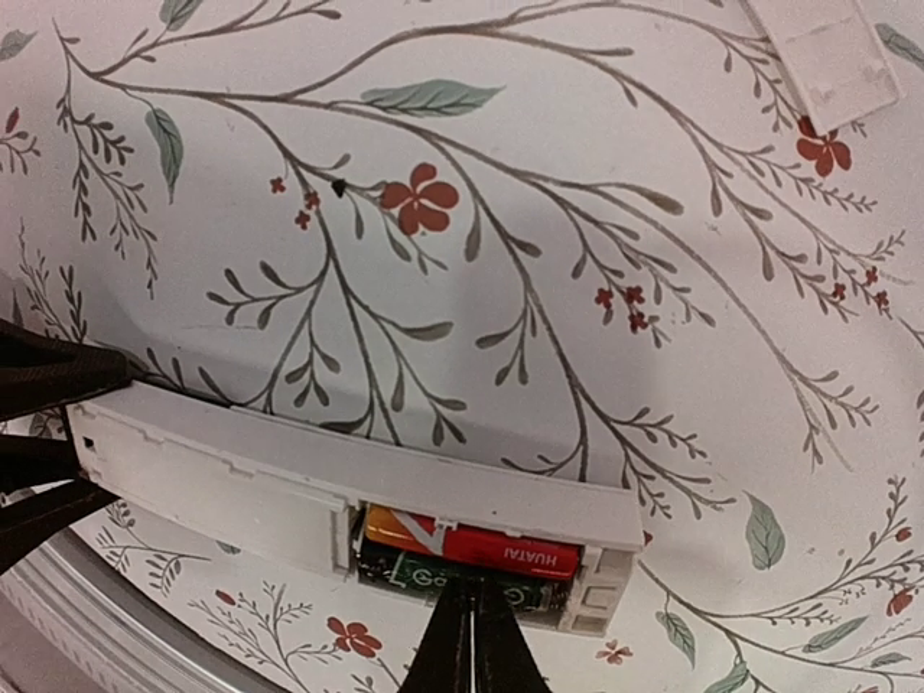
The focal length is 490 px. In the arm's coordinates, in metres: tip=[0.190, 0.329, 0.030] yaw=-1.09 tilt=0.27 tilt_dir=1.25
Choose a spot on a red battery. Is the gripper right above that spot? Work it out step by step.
Red battery: pixel (412, 533)
Spot straight below the gripper: (487, 532)
Error right in the image ~ -0.011 m
Error up in the image ~ 0.015 m
Image right, in the arm's axes = (cos(yaw), sin(yaw)) = (cos(-1.09), sin(-1.09)) = (0.462, -0.887)
Image up, in the arm's axes = (-sin(yaw), cos(yaw)) = (0.887, 0.462)
Move = error right * image right + error up * image up = -0.011 * (0.462, -0.887) + 0.015 * (0.887, 0.462) = (0.008, 0.017) m
Target = tip + move = (0.190, 0.329) + (0.008, 0.017) = (0.198, 0.346) m
Length of the move = sqrt(0.008**2 + 0.017**2) = 0.019 m
Lined up (within 0.02 m)? 0.019 < 0.02, so yes
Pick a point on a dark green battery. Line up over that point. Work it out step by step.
Dark green battery: pixel (386, 566)
Spot straight below the gripper: (487, 532)
Error right in the image ~ -0.019 m
Error up in the image ~ 0.004 m
Image right, in the arm's axes = (cos(yaw), sin(yaw)) = (cos(-1.09), sin(-1.09)) = (0.462, -0.887)
Image up, in the arm's axes = (-sin(yaw), cos(yaw)) = (0.887, 0.462)
Move = error right * image right + error up * image up = -0.019 * (0.462, -0.887) + 0.004 * (0.887, 0.462) = (-0.005, 0.019) m
Target = tip + move = (0.190, 0.329) + (-0.005, 0.019) = (0.185, 0.348) m
Length of the move = sqrt((-0.005)**2 + 0.019**2) = 0.01965 m
Lined up already (within 0.02 m)? 0.01965 < 0.02, so yes
